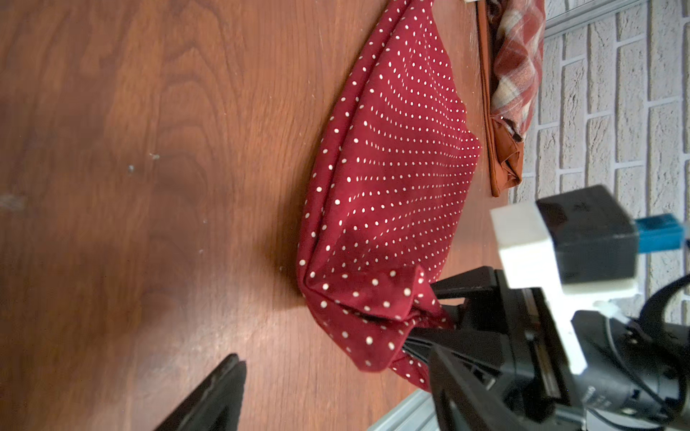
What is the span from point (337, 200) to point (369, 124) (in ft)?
0.225

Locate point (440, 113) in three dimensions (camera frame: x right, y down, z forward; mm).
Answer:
(121, -121, 293)

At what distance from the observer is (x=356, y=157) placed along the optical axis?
0.181 metres

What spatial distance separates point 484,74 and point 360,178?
0.407 m

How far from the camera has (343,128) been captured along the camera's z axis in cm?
17.9

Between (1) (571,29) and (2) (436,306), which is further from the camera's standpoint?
(1) (571,29)

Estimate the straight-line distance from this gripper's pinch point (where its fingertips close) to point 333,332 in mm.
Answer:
48

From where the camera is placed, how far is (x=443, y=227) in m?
0.312

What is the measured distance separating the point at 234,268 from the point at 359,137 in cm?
12.1

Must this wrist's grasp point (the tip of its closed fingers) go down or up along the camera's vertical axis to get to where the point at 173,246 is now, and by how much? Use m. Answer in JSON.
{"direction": "up", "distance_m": 0.039}

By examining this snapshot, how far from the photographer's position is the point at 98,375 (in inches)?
3.80

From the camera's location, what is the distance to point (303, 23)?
0.532ft

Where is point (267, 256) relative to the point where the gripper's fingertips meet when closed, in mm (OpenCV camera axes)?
(-45, -30, 52)

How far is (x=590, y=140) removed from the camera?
574 mm

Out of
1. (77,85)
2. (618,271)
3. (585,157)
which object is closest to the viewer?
(77,85)

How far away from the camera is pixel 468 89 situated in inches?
15.42

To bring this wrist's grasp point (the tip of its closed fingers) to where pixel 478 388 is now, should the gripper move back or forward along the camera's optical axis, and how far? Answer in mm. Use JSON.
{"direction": "back", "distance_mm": 25}

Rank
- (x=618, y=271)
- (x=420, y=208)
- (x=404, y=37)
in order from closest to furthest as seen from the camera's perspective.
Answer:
(x=618, y=271), (x=404, y=37), (x=420, y=208)

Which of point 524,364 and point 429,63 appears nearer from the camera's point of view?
point 524,364

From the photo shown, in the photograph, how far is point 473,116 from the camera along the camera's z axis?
1.351ft

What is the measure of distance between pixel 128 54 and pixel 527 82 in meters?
0.559

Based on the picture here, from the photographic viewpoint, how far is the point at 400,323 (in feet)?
0.456

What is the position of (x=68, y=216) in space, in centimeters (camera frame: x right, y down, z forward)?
(-10.2, -0.1, 9.0)

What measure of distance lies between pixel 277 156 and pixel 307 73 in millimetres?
61

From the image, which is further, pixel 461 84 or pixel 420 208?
pixel 461 84

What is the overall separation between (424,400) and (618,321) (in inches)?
8.75

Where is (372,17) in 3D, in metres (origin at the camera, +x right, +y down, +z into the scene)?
(0.028, -0.169, 0.214)
